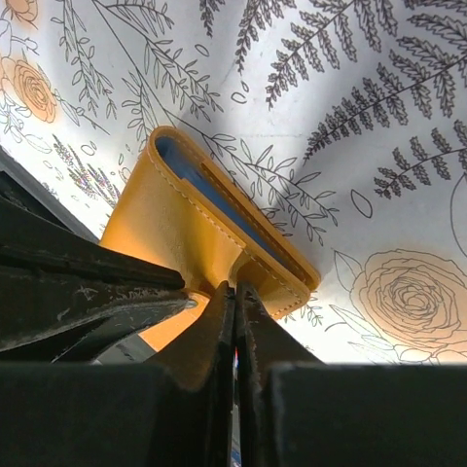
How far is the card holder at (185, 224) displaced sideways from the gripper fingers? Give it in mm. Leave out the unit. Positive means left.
18

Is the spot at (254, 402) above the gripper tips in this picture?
no

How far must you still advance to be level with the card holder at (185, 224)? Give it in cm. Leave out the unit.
1.5

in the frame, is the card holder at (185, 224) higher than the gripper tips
yes

